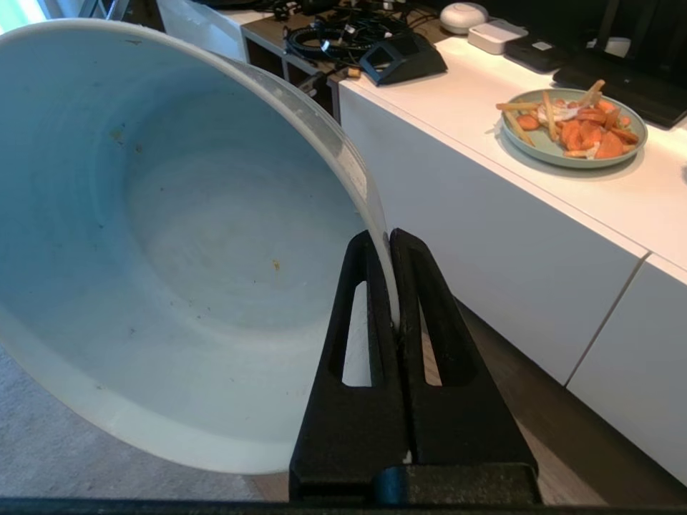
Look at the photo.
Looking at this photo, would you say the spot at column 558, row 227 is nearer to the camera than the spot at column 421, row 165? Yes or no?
Yes

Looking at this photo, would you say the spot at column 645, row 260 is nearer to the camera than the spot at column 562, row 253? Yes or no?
Yes

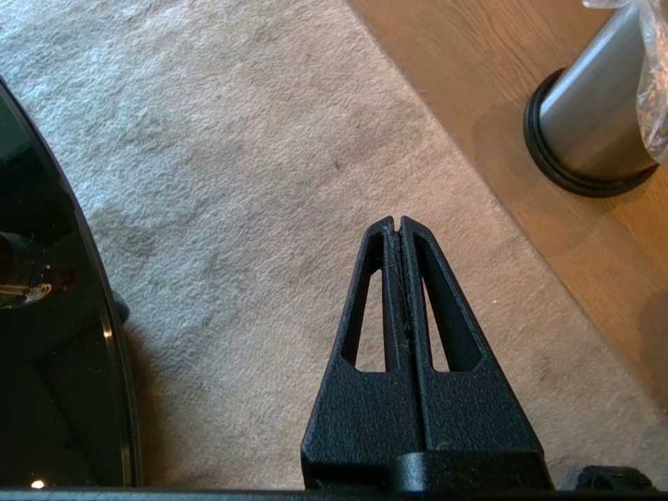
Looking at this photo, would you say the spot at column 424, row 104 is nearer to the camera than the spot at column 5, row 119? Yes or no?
No

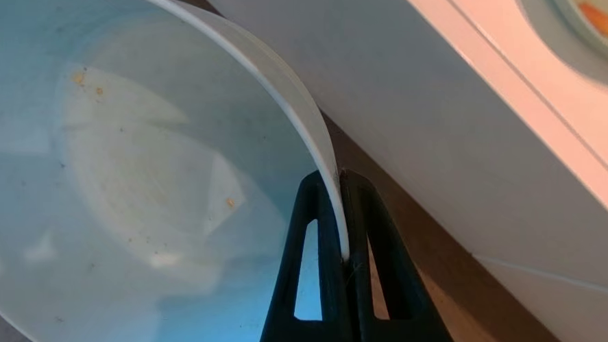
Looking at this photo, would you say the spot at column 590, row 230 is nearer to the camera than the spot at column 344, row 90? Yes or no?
Yes

